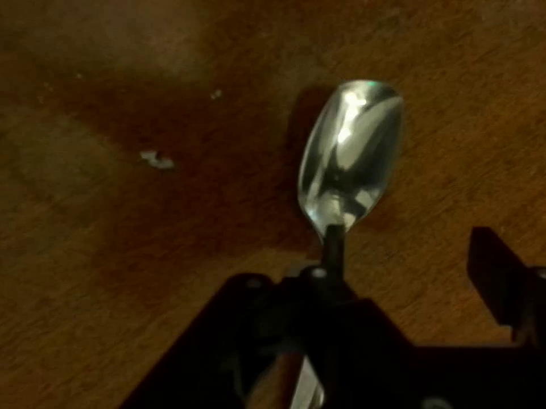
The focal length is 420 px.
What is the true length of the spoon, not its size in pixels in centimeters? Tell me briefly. I make the spoon about 6.9 cm.
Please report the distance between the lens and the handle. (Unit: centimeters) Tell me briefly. That's 18.9 cm.
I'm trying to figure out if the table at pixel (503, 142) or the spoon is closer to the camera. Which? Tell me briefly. It looks like the spoon is nearer.
